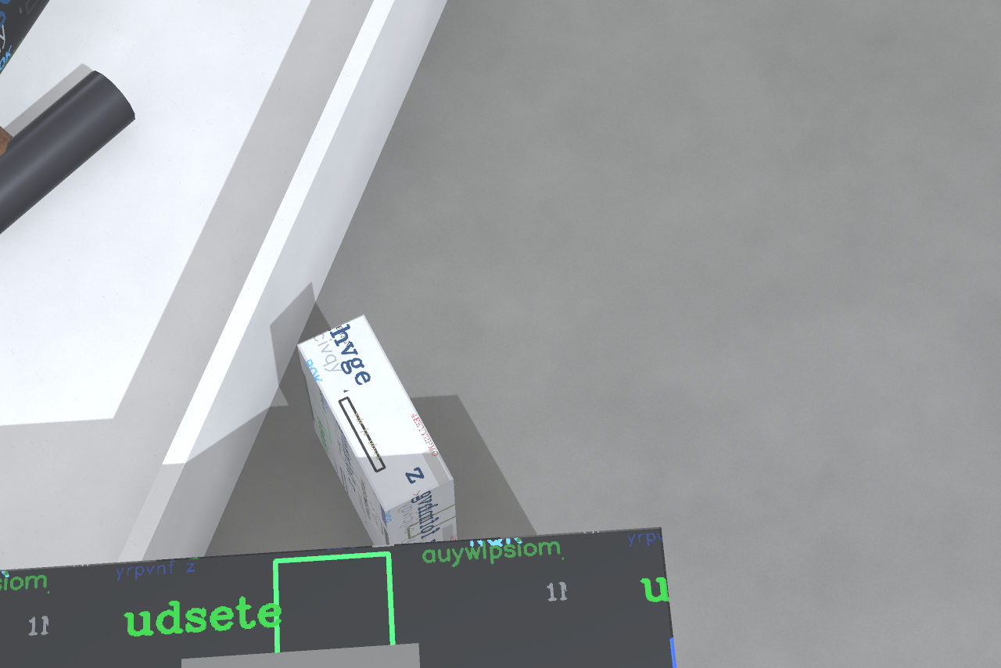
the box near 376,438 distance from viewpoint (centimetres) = 71.2
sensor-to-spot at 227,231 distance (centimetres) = 83.9
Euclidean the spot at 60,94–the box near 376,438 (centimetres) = 25.6
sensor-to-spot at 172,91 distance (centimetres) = 86.9
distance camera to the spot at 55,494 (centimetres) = 78.8
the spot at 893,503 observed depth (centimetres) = 78.9
